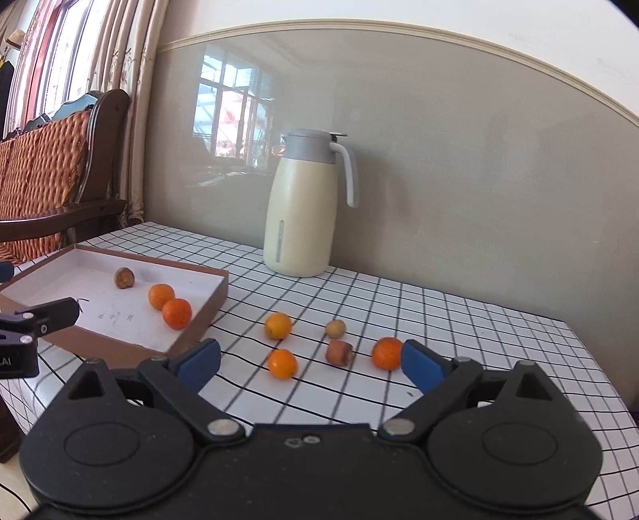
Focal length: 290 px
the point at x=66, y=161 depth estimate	62.7 cm
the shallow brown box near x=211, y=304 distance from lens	37.9 cm
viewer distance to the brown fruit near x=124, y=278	41.5 cm
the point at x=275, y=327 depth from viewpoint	36.5 cm
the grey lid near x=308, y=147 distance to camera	49.4 cm
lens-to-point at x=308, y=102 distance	59.4 cm
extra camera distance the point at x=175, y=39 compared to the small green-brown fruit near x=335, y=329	25.6 cm
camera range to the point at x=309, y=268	56.7 cm
